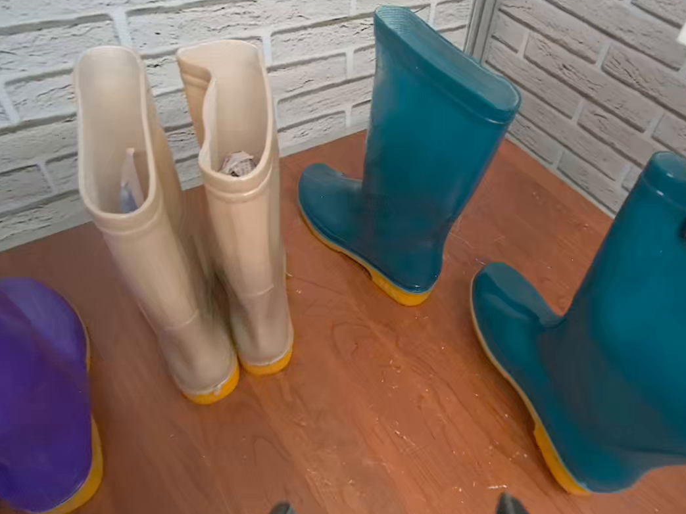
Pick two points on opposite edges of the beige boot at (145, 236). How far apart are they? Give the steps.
Physical span ~ 28.7 cm
Edges: (87, 51), (198, 401)
Span in the image = sqrt((198 - 87)**2 + (401 - 51)**2) = 367 px
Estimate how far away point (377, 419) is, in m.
0.454
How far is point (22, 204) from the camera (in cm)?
54.2
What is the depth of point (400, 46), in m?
0.373
